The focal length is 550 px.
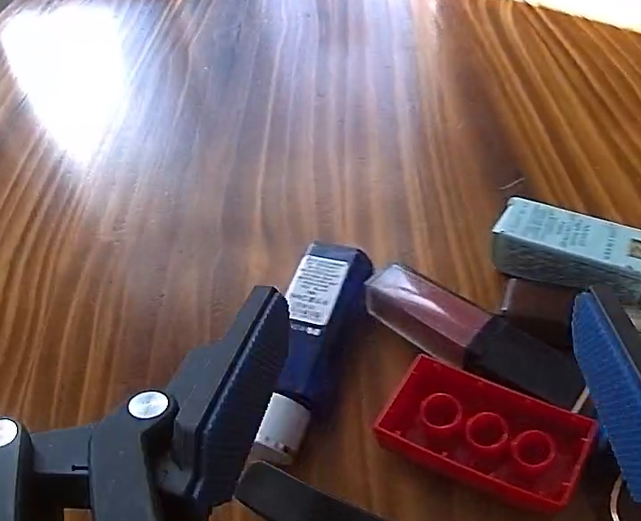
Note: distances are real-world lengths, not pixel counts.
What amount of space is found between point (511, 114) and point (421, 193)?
8.2 centimetres

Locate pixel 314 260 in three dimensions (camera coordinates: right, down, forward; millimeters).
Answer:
(-2, 0, 214)

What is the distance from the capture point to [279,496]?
151mm

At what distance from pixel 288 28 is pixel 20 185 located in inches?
9.06

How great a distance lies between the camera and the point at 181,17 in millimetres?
442

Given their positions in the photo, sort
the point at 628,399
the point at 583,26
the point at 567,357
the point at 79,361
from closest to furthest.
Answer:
the point at 628,399
the point at 567,357
the point at 79,361
the point at 583,26

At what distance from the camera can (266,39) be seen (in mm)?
385

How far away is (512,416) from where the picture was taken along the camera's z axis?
0.532 feet

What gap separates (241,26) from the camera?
0.408 metres

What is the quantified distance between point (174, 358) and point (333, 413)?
0.070 meters

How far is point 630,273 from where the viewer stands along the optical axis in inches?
7.18

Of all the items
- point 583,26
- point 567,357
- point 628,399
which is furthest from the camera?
point 583,26

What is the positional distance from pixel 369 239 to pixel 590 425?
129 millimetres

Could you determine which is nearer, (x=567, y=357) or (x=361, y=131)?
(x=567, y=357)

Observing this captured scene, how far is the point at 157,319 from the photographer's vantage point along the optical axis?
234mm

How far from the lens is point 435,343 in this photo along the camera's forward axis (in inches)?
7.51

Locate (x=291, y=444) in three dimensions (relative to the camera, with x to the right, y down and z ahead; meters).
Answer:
(-0.011, 0.061, 0.175)

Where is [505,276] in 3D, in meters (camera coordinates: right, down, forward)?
(0.077, 0.008, 0.221)

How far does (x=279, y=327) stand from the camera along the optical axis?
118 mm

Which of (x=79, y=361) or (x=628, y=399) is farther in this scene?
(x=79, y=361)

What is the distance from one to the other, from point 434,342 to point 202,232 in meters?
0.129

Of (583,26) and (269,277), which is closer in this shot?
(269,277)

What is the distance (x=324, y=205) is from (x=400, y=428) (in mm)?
128
